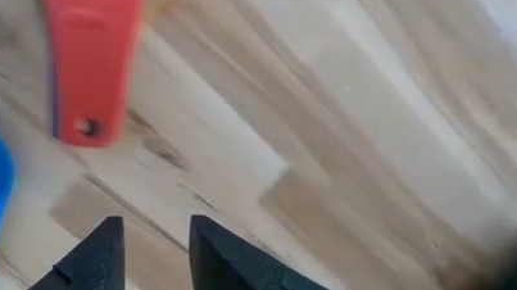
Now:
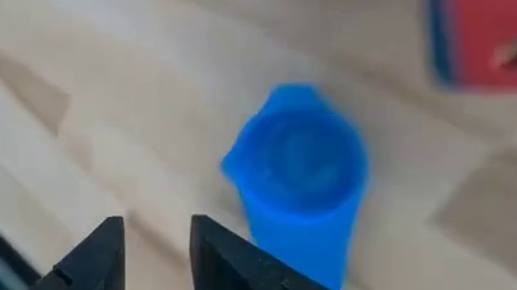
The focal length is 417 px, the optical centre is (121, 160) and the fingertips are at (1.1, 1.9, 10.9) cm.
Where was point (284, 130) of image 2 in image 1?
out of view
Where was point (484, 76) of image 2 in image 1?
[73, 139]
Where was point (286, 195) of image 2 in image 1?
out of view
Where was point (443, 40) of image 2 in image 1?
[56, 117]
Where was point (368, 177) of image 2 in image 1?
[13, 184]
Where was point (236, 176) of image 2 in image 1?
out of view
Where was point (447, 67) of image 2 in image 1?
[56, 132]
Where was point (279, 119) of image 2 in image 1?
out of view
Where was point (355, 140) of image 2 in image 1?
[7, 159]
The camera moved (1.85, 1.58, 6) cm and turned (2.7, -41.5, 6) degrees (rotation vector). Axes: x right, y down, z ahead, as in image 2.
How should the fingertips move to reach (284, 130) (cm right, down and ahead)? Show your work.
Match in image 1: out of view, so can't triangulate
Estimated depth ≈ 17.9 cm
Right of the camera = (x - centre x) × depth / focal length = (284 - 121) × 17.9 / 417 = 7.0 cm
Down from the camera = (y - centre y) × depth / focal length = (130 - 160) × 17.9 / 417 = -1.3 cm
Offset = (right, down, depth) - fingertips = (7.0, -1.3, 17.9) - (1.1, 1.9, 10.9) = (5.9, -3.2, 7.0) cm
If I closed now, would that point be between the fingertips? no
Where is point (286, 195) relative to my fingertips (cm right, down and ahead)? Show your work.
Match in image 1: out of view, so can't triangulate
Estimated depth ≈ 18.6 cm
Right of the camera = (x - centre x) × depth / focal length = (286 - 121) × 18.6 / 417 = 7.4 cm
Down from the camera = (y - centre y) × depth / focal length = (195 - 160) × 18.6 / 417 = 1.6 cm
Offset = (right, down, depth) - fingertips = (7.4, 1.6, 18.6) - (1.1, 1.9, 10.9) = (6.3, -0.3, 7.7) cm
If I closed now, would that point be between the fingertips? no
